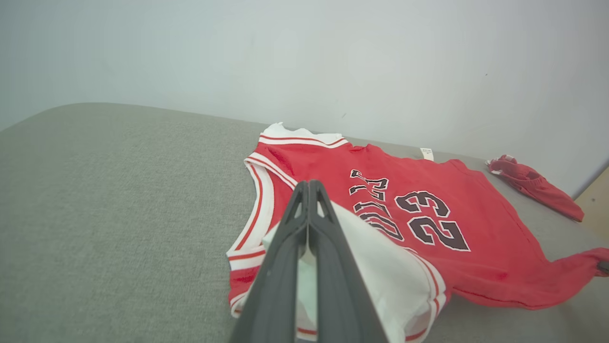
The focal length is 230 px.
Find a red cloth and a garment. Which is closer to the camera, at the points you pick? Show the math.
Red cloth: at (516, 173), depth ≈ 49.2 cm
Garment: at (430, 203), depth ≈ 33.1 cm
Depths: 33.1 < 49.2
Closer: garment
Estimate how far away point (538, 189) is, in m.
0.451
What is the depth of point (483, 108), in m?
0.717
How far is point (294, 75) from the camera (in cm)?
59.8
